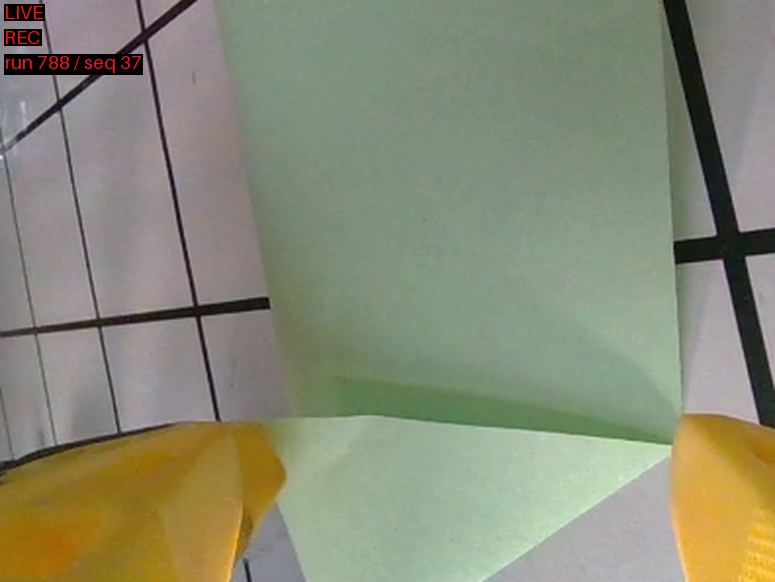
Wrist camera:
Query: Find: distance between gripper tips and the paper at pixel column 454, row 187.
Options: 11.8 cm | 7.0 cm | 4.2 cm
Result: 7.0 cm
